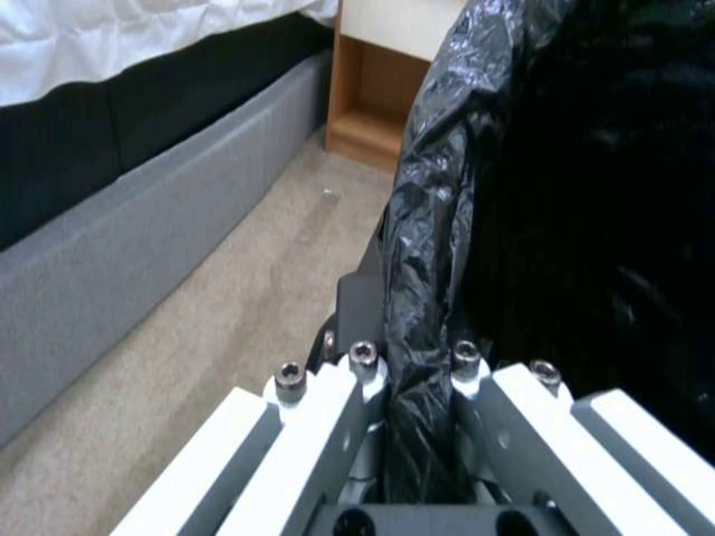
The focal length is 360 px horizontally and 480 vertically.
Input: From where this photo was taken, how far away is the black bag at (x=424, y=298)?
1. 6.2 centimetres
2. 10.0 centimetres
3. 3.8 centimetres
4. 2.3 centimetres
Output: 2
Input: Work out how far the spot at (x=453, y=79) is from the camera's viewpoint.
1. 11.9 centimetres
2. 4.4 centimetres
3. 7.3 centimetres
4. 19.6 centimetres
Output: 1
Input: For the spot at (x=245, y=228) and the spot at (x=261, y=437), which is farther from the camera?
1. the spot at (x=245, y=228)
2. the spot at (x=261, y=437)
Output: 1
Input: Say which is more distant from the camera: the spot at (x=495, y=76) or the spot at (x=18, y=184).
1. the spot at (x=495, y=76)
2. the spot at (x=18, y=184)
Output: 2
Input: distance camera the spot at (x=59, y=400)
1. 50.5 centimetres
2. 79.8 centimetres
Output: 1
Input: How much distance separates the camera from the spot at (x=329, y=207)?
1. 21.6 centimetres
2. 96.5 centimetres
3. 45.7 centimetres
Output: 2
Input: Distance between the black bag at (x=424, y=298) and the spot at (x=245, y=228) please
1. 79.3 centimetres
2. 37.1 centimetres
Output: 1
